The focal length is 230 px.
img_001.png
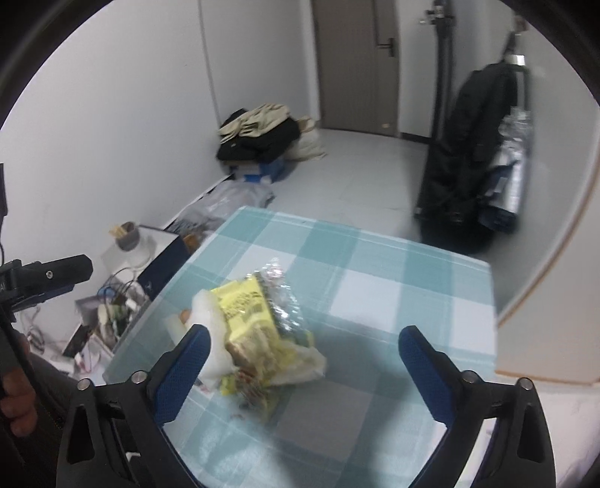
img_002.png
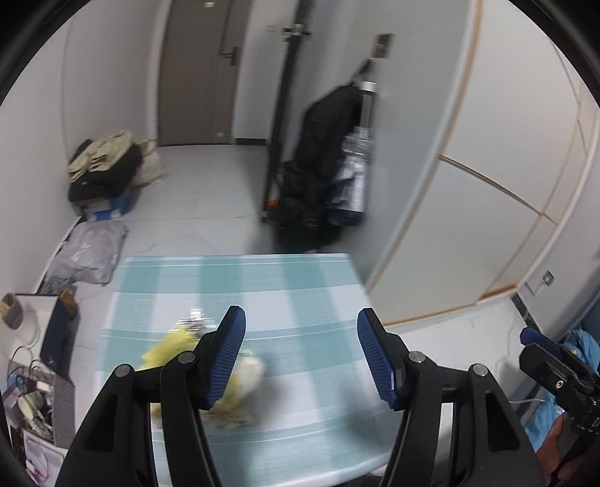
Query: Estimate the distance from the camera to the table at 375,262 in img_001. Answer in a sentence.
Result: The range from the camera to the table at 375,262 in img_001 is 29.2 cm.
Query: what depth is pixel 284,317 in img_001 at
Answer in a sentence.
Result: As far as I can tell, pixel 284,317 in img_001 is 21.3 cm from the camera.
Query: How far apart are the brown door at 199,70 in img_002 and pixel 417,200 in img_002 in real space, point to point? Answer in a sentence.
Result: The distance of the brown door at 199,70 in img_002 from pixel 417,200 in img_002 is about 235.3 cm.
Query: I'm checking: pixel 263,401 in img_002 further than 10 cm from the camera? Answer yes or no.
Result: yes
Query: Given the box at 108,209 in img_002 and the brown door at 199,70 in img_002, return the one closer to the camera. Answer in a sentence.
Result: Measured from the camera, the closer of the box at 108,209 in img_002 and the brown door at 199,70 in img_002 is the box.
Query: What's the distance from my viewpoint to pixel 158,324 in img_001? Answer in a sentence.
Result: The camera sees pixel 158,324 in img_001 at a depth of 24.7 cm.
